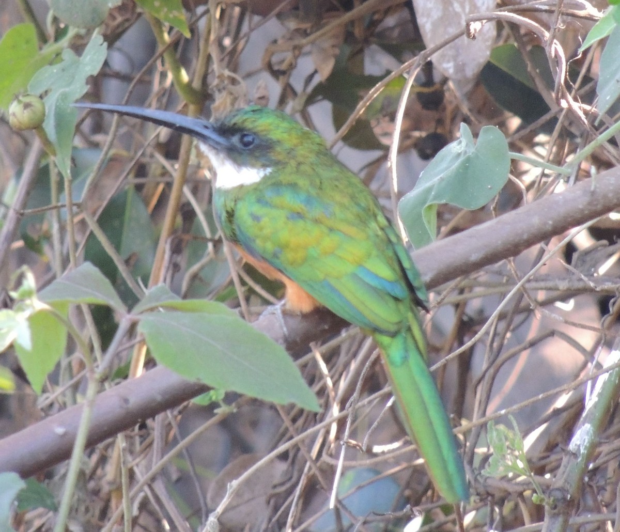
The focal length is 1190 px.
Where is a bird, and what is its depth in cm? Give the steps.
Location: (323, 251)
Opposite edges: (224, 118), (466, 497)
Apparent size = √((466 − 224)² + (497 − 118)²) = 450 px
Real size ≈ 13.8 cm
Depth = focal length × real size / apparent size = 1190 × 13.8 / 450 = 36.5 cm
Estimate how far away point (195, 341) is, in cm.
22.9
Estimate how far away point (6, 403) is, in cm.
52.1
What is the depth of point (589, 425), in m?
0.327
